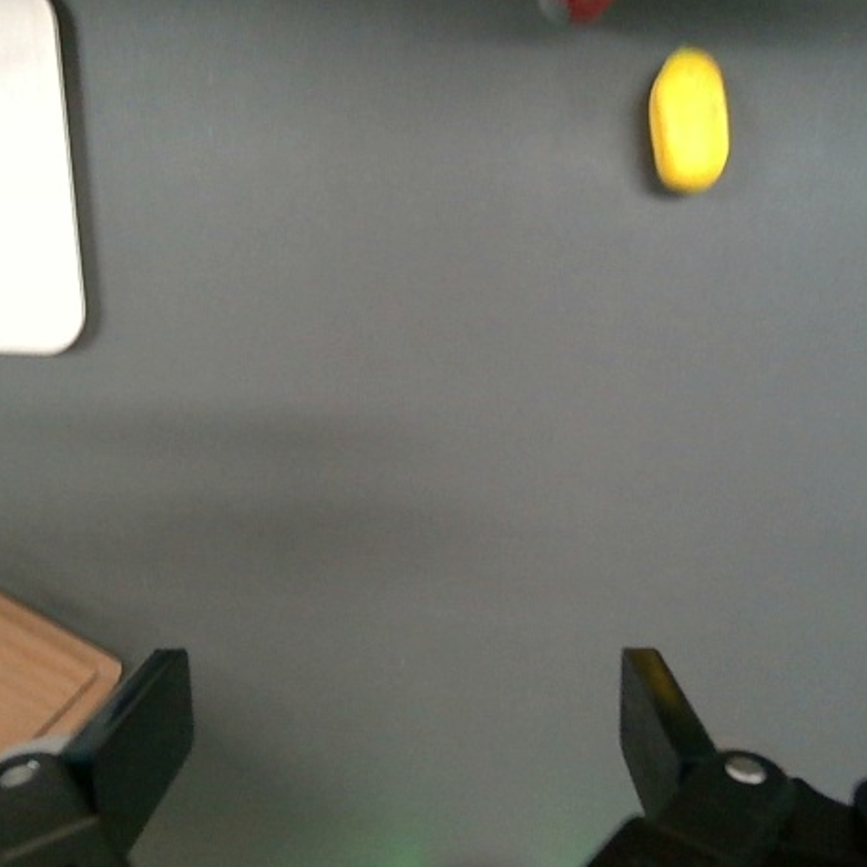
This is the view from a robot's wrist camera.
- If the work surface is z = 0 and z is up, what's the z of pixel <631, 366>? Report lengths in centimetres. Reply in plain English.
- It's 0.0 centimeters up.
